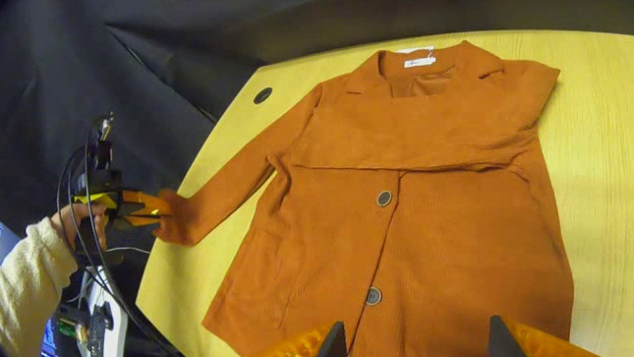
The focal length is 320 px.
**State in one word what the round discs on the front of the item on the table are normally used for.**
Fastening

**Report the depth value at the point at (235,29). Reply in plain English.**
I'd say 65.9 centimeters.

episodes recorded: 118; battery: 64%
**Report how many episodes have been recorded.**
118 episodes have been recorded.

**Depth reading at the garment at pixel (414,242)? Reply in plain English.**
Its depth is about 31.5 centimeters.

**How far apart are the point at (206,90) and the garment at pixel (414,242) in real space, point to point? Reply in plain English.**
Close to 89.2 centimeters.

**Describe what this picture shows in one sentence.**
A rust-orange jacket lies on a light wooden table with one sleeve folded across its front, while a person at the left uses a hand-held gripper on the other sleeve.

